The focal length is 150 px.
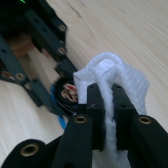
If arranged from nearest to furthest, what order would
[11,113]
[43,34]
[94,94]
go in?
[94,94] < [43,34] < [11,113]

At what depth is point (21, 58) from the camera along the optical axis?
227mm

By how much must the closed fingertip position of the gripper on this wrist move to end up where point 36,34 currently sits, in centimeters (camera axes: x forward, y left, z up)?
(2.8, 5.5, 5.2)

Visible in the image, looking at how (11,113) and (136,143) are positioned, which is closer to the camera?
(136,143)

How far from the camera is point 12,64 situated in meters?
0.124

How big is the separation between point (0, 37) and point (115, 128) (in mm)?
115

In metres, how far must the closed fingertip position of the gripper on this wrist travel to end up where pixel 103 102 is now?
0.032

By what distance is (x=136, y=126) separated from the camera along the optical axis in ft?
0.208

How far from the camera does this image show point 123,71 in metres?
0.101

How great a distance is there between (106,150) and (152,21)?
0.883 ft

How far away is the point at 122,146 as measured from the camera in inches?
3.02

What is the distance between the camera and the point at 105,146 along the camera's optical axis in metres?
0.080

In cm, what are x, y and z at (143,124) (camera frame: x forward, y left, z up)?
(6.4, -2.5, -1.7)

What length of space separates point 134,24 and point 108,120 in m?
0.242

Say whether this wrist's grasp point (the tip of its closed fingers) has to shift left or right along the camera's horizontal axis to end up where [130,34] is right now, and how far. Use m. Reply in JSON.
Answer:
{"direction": "right", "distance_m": 0.067}

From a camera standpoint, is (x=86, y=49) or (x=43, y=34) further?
(x=86, y=49)

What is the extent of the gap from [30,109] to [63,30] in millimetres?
101

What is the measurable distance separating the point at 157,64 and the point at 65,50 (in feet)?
0.491

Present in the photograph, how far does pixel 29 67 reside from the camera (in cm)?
21.8

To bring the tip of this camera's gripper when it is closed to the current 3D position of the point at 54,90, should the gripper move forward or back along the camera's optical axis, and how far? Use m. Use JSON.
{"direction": "forward", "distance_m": 0.021}

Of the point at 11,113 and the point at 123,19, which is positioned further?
the point at 123,19

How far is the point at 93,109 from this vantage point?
0.240ft

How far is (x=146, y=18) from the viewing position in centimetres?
28.0

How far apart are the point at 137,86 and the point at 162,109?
10.0 cm

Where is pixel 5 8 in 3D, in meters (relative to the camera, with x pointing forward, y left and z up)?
(0.127, 0.065, 0.063)

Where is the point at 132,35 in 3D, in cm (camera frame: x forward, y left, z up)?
(25.5, -8.2, 8.2)

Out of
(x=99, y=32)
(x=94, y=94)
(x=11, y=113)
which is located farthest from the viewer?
(x=99, y=32)
